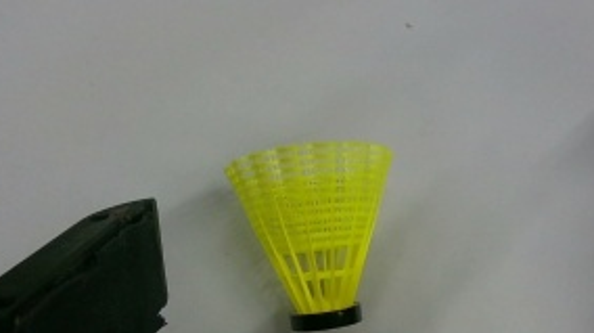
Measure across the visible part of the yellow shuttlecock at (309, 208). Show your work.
True size ≈ 6.4 cm
Endpoints: (309, 143), (309, 329)
Size in the image = 329 − 143 = 186 px
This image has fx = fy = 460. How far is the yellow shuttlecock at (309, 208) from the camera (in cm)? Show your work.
Depth = focal length × true size / size in the image = 460 × 6.4 / 186 = 15.8 cm
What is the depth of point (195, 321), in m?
0.18
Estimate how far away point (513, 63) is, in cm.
26.0
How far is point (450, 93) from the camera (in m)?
0.24
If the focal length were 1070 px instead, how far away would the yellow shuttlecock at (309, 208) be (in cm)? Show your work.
Depth = focal length × true size / size in the image = 1070 × 6.4 / 186 = 36.8 cm
